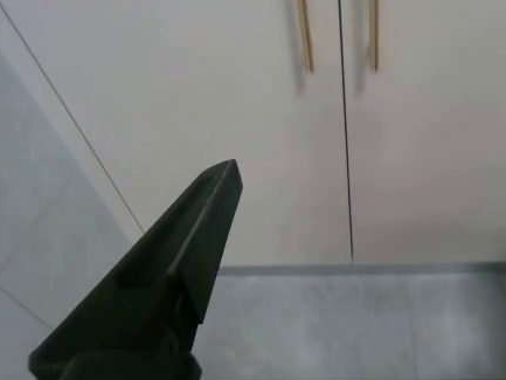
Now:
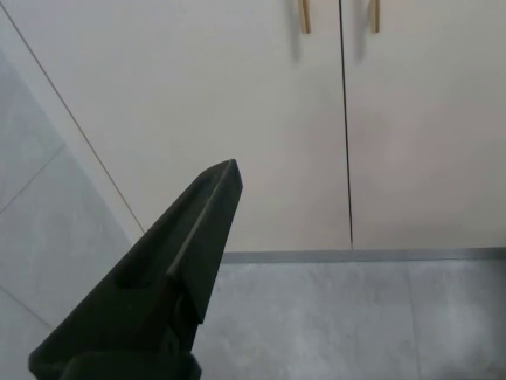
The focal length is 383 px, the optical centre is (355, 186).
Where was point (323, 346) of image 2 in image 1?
[324, 357]
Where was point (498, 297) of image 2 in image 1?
[493, 309]
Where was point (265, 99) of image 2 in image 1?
[270, 126]
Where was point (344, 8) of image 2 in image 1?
[345, 45]
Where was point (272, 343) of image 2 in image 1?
[276, 354]
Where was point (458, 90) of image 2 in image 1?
[453, 118]
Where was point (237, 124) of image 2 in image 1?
[243, 148]
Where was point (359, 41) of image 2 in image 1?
[359, 74]
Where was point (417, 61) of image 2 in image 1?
[414, 92]
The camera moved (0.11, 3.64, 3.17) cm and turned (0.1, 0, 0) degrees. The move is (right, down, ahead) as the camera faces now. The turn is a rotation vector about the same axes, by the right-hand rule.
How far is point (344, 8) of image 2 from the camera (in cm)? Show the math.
In image 1: (345, 45)
Lens distortion: small
Corrected for the turn = (345, 45) rotated by (-0.1, 0, 0) degrees = (345, 46)
Disparity in y = 46 - 8 = 38 px
Pixels from centre = 46 - 186 = -140 px
Depth = (focal length · move down - pixels from centre · move ahead) / disparity = (383 · 3.64 - (-140) · 3.17) / 38 = (1394.12 - (-443.8)) / 38 = 1837.92 / 38 = 48.4 cm
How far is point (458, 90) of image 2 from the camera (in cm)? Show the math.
In image 1: (453, 118)
Lens distortion: small
Corrected for the turn = (453, 118) rotated by (-0.1, 0, 0) degrees = (453, 119)
Disparity in y = 119 - 90 = 29 px
Pixels from centre = 119 - 186 = -67 px
Depth = (focal length · move down - pixels from centre · move ahead) / disparity = (383 · 3.64 - (-67) · 3.17) / 29 = (1394.12 - (-212.39)) / 29 = 1606.51 / 29 = 55.4 cm
